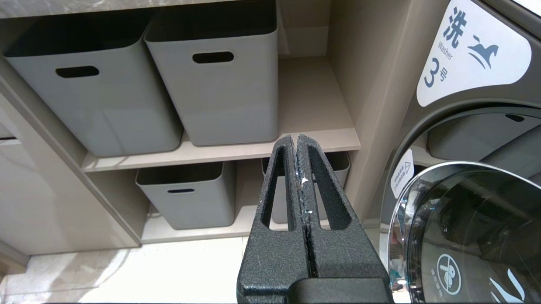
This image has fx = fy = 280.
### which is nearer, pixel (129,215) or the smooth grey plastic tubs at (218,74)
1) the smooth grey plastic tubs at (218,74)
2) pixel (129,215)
1

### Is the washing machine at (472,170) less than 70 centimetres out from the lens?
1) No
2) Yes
2

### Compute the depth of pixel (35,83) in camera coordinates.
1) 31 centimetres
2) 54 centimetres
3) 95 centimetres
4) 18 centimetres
2

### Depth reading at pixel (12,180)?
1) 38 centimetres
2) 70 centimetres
2

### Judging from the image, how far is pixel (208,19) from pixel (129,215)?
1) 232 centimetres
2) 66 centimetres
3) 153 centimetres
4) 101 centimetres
2

